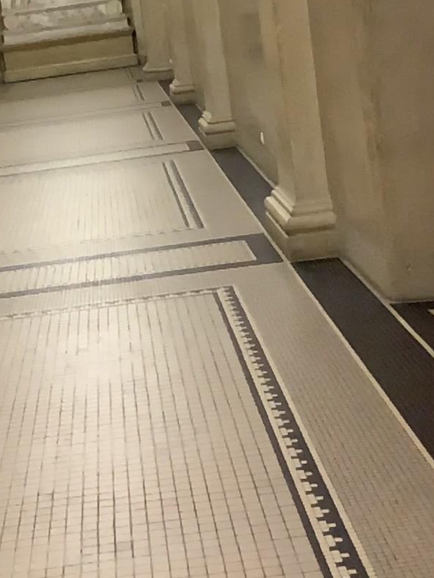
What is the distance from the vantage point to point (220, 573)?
9.59 ft

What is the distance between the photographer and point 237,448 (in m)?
3.64

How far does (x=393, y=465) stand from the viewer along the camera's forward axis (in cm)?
341

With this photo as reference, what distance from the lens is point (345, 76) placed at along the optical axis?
4943 millimetres

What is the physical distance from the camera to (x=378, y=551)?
2.95 m
